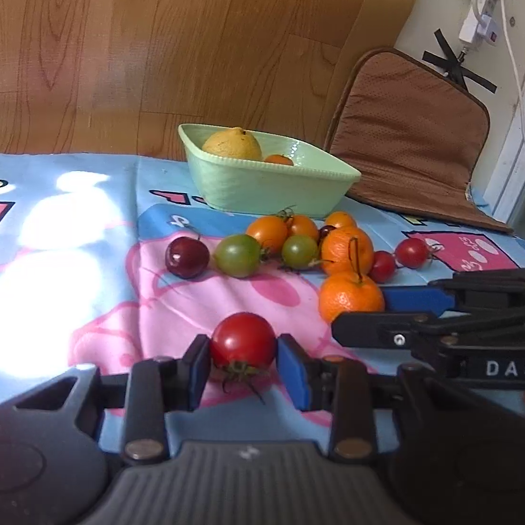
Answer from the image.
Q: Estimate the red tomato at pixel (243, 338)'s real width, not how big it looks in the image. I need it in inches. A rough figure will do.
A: 1 inch
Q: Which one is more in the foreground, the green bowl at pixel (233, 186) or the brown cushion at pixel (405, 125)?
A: the green bowl
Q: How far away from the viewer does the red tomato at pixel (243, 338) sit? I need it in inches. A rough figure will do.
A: 6 inches
